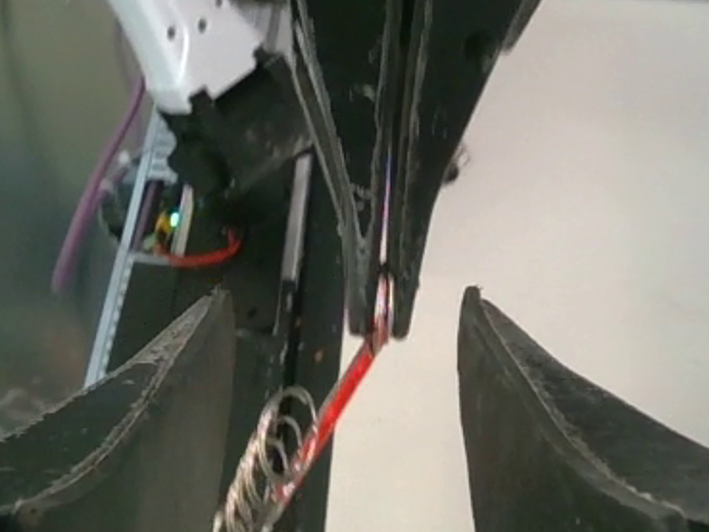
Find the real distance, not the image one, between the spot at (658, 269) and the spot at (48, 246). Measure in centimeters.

That's roughly 43.8 centimeters.

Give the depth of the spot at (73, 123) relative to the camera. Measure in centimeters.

About 64.6 centimeters.

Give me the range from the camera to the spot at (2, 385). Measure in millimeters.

545 millimeters or so.

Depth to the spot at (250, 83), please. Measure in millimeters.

That's 487 millimeters.

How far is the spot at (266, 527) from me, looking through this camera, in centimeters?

50.8 centimeters.

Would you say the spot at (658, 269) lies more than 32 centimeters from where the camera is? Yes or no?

Yes.

